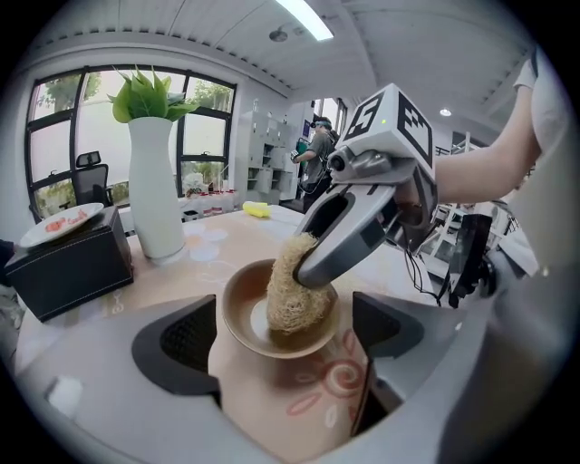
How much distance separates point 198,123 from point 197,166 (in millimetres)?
757

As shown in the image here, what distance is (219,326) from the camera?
0.13 meters

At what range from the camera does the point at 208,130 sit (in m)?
1.93

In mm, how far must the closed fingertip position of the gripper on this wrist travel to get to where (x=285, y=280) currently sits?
15

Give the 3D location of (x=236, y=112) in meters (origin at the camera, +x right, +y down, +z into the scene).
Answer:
(-0.919, -2.173, 2.004)

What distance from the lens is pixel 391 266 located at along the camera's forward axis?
0.875 ft

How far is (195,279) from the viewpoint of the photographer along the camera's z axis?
0.580 feet

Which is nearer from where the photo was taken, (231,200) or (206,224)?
(206,224)

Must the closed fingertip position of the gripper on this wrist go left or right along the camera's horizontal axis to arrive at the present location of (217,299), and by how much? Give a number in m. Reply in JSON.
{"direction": "left", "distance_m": 0.098}

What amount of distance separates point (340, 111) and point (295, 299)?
7.65 meters

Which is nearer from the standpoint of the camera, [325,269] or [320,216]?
[325,269]

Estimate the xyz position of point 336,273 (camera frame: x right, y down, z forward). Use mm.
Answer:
(44, 39, 112)

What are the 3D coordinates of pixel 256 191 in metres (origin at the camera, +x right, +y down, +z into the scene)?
(-0.565, -0.700, 2.458)

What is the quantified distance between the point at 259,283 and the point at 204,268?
10.9 centimetres

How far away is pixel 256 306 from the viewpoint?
0.495 ft

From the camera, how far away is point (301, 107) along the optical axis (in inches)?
116.40

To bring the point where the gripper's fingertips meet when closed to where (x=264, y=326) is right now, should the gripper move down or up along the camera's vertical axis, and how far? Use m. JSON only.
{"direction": "down", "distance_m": 0.053}

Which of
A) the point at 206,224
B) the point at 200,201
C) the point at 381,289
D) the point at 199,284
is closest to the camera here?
the point at 199,284

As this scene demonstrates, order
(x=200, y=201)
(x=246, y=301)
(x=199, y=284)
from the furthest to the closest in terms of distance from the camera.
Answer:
(x=200, y=201) > (x=199, y=284) > (x=246, y=301)

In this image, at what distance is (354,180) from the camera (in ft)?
0.42

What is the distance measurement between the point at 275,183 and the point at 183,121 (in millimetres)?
2115

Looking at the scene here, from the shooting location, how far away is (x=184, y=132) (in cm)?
163.9

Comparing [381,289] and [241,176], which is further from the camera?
[241,176]

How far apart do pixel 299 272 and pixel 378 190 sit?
0.336 ft

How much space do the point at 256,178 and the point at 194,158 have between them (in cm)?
117.5

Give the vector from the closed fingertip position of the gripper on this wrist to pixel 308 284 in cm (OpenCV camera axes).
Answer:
(1.2, -0.5, 0.5)

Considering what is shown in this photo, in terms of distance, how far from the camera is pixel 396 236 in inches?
4.89
